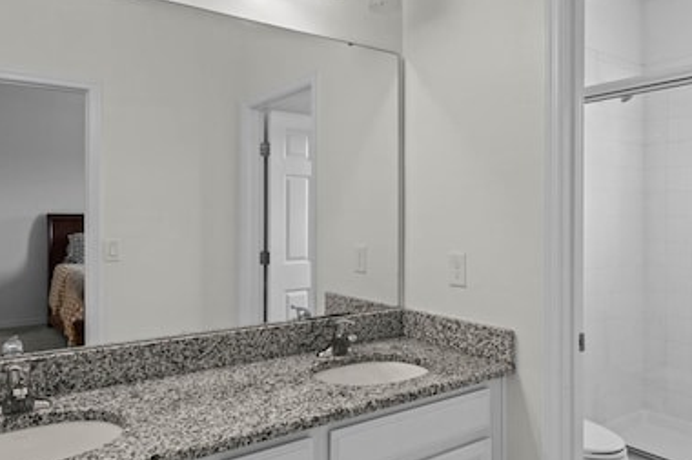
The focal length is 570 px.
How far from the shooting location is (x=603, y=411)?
323cm

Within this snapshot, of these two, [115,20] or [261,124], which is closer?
[115,20]

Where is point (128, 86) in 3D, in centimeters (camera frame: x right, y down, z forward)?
(-64, -42, 168)

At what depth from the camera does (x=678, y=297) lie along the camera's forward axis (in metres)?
3.27

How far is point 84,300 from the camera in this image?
162cm

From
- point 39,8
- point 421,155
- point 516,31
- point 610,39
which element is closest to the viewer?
point 39,8

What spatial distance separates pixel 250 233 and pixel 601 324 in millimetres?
2257

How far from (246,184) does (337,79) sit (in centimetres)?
54

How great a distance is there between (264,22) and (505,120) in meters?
0.87

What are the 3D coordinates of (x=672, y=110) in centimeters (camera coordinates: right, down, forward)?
(186, -69, 326)

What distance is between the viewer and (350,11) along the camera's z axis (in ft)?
6.99

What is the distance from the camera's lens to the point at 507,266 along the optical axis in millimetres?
1867

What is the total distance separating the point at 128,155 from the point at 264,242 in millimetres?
550

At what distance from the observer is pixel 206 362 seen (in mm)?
1782

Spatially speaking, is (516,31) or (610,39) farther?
(610,39)

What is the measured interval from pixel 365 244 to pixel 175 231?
74 cm

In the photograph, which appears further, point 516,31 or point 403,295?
point 403,295

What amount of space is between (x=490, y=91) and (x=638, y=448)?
7.11ft

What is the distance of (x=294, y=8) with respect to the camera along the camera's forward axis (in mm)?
1993

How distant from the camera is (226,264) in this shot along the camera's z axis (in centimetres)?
188

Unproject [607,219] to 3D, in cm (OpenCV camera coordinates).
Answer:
(147, -6, 324)

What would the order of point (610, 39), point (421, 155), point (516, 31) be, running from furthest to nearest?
point (610, 39) → point (421, 155) → point (516, 31)

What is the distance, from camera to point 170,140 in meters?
1.75
